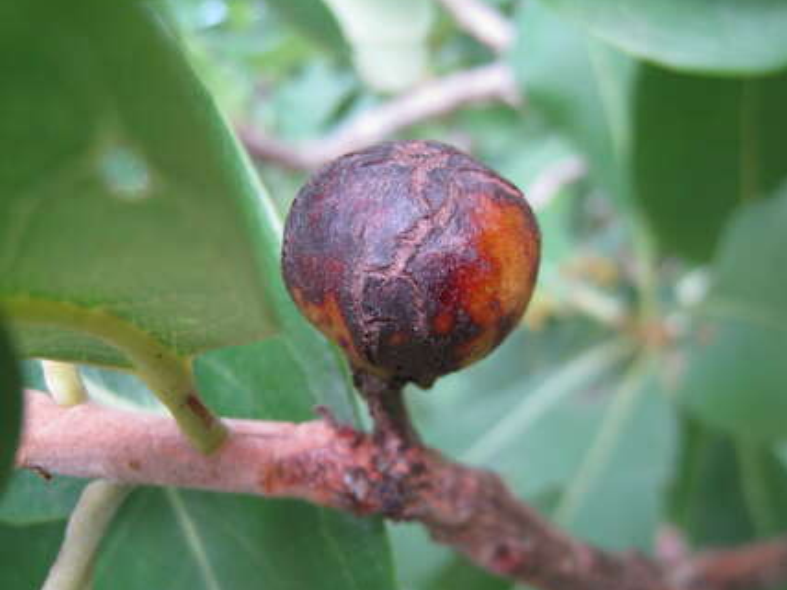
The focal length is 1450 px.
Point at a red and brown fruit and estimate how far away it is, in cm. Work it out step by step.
Position in the image: (410, 258)
Edges: (285, 230), (532, 285)
Apparent size = sqrt((532 - 285)^2 + (285 - 230)^2) = 253 px
Physical size: about 1.7 cm
Distance = focal length * physical size / apparent size = 1450 * 1.7 / 253 = 9.7 cm
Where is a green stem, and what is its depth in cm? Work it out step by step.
Position in the image: (646, 271)
Edges: (638, 215), (650, 320)
Apparent size = sqrt((650 - 638)^2 + (320 - 215)^2) = 106 px
Physical size: about 1.3 cm
Distance = focal length * physical size / apparent size = 1450 * 1.3 / 106 = 17.8 cm
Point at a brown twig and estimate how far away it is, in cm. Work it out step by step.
Position in the image: (388, 118)
Edges: (256, 158), (513, 78)
Apparent size = sqrt((513 - 256)^2 + (158 - 78)^2) = 269 px
Physical size: about 4.0 cm
Distance = focal length * physical size / apparent size = 1450 * 4.0 / 269 = 21.6 cm
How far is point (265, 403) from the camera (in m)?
0.113
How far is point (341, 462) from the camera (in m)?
0.105
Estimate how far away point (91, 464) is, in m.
0.102
